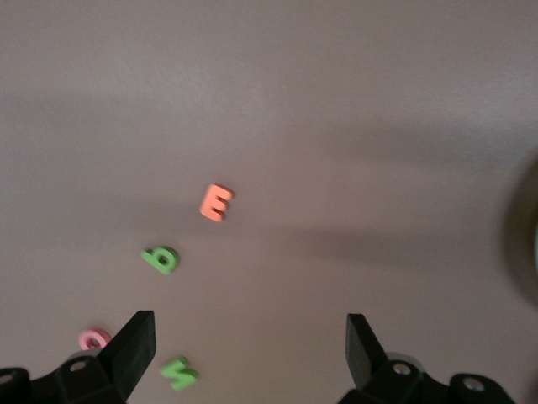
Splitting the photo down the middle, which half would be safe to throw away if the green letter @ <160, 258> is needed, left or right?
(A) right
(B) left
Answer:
(A) right
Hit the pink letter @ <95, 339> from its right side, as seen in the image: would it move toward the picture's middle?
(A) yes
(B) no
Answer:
(B) no
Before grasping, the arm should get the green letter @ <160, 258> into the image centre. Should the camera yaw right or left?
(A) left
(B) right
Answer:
(A) left
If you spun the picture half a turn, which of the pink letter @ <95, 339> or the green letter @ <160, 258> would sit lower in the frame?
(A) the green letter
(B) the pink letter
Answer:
(A) the green letter
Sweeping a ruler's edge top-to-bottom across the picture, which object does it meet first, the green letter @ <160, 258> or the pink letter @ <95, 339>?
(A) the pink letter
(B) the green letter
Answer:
(B) the green letter
